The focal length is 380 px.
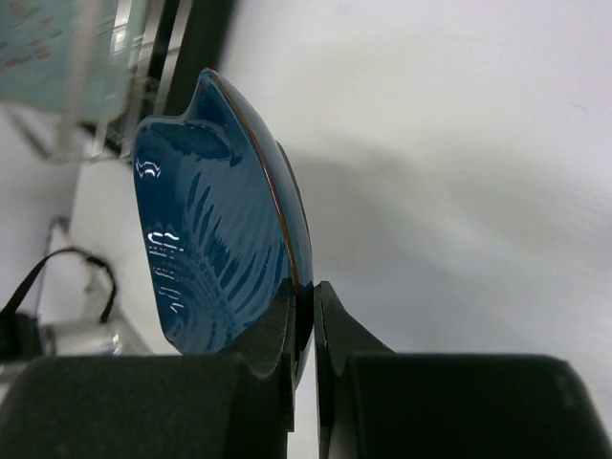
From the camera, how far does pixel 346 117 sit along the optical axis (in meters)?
0.295

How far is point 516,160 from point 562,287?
0.075 metres

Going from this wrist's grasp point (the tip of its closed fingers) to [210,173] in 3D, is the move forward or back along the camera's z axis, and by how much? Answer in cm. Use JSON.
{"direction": "forward", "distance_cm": 1.9}

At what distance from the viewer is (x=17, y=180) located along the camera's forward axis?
692mm

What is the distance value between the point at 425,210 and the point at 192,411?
236mm

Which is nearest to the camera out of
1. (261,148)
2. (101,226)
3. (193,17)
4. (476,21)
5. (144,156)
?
(261,148)

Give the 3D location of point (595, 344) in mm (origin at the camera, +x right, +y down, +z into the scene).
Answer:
(145, 57, 191)

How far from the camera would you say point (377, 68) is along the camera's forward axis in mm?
278

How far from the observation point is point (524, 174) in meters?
0.214

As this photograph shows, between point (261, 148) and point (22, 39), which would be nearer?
point (261, 148)

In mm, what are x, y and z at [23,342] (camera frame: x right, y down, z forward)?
(-344, 129, 442)

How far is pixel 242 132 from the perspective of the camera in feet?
0.445

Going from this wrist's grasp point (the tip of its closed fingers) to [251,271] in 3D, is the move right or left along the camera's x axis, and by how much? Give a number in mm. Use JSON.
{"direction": "left", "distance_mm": 24}

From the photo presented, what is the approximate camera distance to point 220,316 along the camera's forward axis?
0.186 metres

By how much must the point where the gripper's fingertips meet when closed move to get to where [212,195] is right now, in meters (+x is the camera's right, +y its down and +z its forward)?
(-0.043, -0.039, 0.022)

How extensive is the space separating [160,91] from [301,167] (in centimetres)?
17.0

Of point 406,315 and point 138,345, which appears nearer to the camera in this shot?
point 406,315

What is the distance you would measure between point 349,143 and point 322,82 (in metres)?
0.062

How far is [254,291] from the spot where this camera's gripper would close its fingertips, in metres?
0.028

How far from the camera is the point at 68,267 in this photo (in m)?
0.663

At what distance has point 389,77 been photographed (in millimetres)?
271

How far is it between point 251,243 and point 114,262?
1.586 feet

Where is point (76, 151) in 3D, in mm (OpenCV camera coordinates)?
(-208, -73, 329)

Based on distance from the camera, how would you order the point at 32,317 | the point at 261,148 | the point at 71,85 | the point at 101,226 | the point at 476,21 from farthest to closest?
the point at 101,226 > the point at 32,317 > the point at 71,85 > the point at 476,21 > the point at 261,148

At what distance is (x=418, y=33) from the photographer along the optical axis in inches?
10.14

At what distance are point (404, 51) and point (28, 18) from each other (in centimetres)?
35.5

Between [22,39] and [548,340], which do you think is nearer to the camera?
[548,340]
